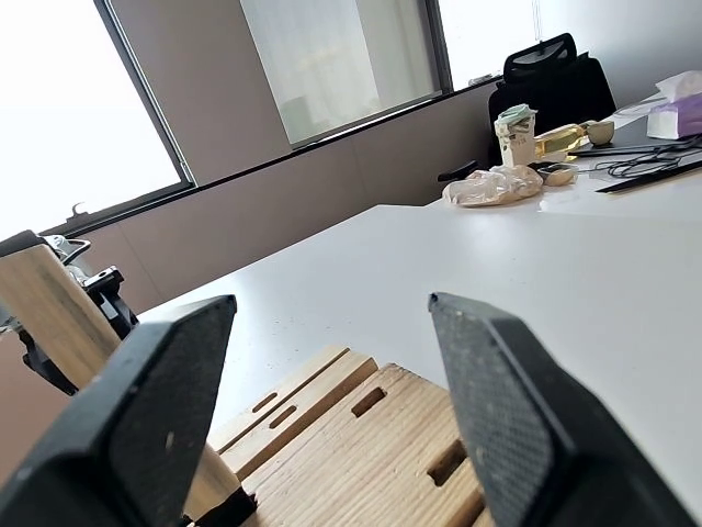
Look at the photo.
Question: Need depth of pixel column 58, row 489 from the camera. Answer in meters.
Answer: The depth is 0.050 m.

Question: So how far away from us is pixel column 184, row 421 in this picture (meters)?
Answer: Somewhere near 0.074 m.

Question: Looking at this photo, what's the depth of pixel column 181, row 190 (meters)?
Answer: It's roughly 1.338 m from the lens.

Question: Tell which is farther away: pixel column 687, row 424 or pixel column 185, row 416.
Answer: The more distant is pixel column 687, row 424.

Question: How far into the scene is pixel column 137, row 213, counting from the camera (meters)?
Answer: The depth is 1.232 m.

